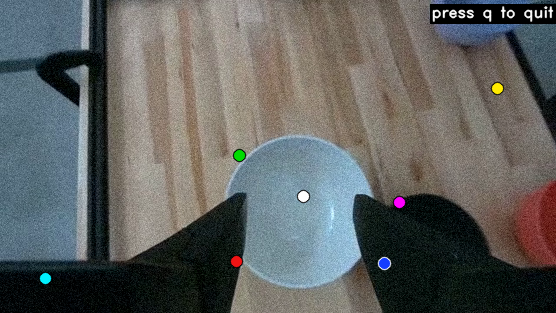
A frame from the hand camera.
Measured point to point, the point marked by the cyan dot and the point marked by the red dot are 0.06m apart.
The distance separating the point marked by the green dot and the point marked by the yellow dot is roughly 0.47m.
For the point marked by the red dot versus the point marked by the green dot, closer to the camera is the point marked by the red dot.
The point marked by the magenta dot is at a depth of 0.37m.
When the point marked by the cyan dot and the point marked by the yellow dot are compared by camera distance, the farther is the point marked by the yellow dot.
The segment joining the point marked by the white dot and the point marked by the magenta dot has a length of 0.13m.
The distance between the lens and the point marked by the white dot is 0.36m.
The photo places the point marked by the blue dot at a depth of 0.08m.
